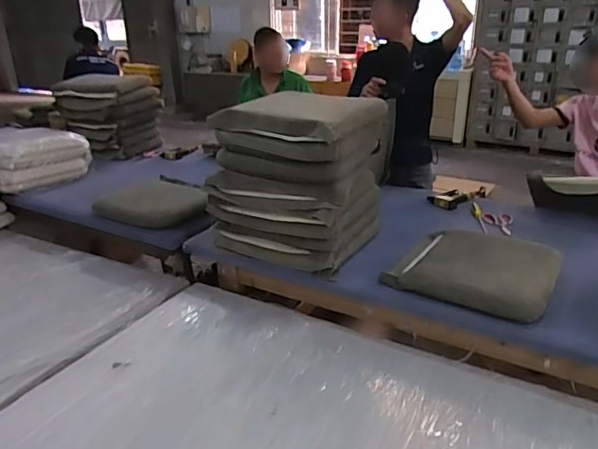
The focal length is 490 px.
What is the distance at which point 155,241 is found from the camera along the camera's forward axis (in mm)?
1774

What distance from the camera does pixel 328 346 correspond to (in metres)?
1.422

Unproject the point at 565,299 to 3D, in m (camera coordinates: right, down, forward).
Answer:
(0.768, 0.215, 1.377)

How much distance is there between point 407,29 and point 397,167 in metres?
0.599

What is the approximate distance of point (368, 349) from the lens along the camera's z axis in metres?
1.457

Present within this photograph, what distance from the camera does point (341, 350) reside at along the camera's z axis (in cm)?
141.8

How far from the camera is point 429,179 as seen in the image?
2.304 meters

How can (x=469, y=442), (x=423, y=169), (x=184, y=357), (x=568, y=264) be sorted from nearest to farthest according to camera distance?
1. (x=469, y=442)
2. (x=184, y=357)
3. (x=568, y=264)
4. (x=423, y=169)

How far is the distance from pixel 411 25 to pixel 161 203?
1283 mm

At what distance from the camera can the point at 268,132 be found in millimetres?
1445

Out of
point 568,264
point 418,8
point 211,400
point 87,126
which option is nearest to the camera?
point 211,400

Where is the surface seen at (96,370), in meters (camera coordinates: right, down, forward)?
(-0.554, 0.399, 1.347)

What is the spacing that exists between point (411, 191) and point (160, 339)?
1311mm

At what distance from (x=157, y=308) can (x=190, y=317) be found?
0.126 meters

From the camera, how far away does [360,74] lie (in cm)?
219.6

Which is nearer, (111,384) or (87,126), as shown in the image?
(111,384)

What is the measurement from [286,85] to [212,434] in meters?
2.155

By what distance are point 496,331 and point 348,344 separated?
422mm

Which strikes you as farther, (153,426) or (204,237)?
(204,237)

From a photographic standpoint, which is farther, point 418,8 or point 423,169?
point 423,169

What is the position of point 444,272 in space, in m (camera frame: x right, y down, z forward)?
(0.409, 0.133, 1.351)

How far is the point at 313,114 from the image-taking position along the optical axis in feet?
4.598

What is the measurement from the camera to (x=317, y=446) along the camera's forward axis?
109.2cm
